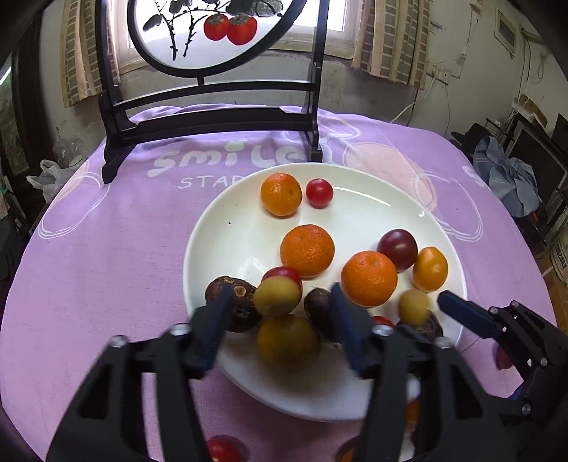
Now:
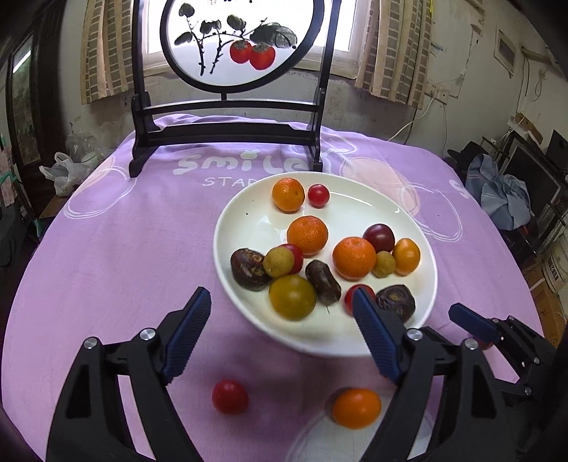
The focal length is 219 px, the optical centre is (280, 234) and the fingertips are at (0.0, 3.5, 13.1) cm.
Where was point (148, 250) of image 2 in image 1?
[117, 276]
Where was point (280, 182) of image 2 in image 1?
[270, 179]
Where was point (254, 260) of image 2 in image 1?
[236, 295]
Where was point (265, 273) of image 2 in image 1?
[251, 312]
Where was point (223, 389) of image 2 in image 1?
[212, 450]
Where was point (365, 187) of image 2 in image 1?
[376, 180]
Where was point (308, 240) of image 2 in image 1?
[308, 261]
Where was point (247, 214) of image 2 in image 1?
[229, 223]
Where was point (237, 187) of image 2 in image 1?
[218, 187]
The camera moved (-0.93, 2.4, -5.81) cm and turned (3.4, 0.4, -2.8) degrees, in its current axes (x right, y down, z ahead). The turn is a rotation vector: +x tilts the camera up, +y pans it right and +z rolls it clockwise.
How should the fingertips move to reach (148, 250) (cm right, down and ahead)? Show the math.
Match in image 1: (117, 276)
Lens distortion: too large to triangulate
Estimated depth ≈ 22.4 cm
Right of the camera ≈ -15.6 cm
Down from the camera ≈ 1.9 cm
Offset = (right, down, depth) - fingertips = (-15.6, 1.9, 22.4) - (0.0, 3.5, 13.1) = (-15.6, -1.6, 9.3) cm
Between the fingers? no
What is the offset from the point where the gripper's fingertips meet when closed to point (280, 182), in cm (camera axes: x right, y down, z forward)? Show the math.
Match in image 1: (270, 179)
Lens distortion: small
Without the rotation = (270, 179) rotated by (-3.4, -0.4, 2.8) degrees = (271, 192)
Disparity in y = 192 - 182 = 10 px
Pixels from centre = 192 - 234 = -42 px
Depth = (focal length * move down - pixels from centre * move ahead) / disparity = (219 * 2.4 - (-42) * (-5.81)) / 10 = (525.6 - 244.02) / 10 = 281.58 / 10 = 28.2 cm
Right of the camera ≈ 0.0 cm
Down from the camera ≈ -6.9 cm
Offset = (right, down, depth) - fingertips = (0.0, -6.9, 28.2) - (0.0, 3.5, 13.1) = (0.0, -10.4, 15.1) cm
Between the fingers? no
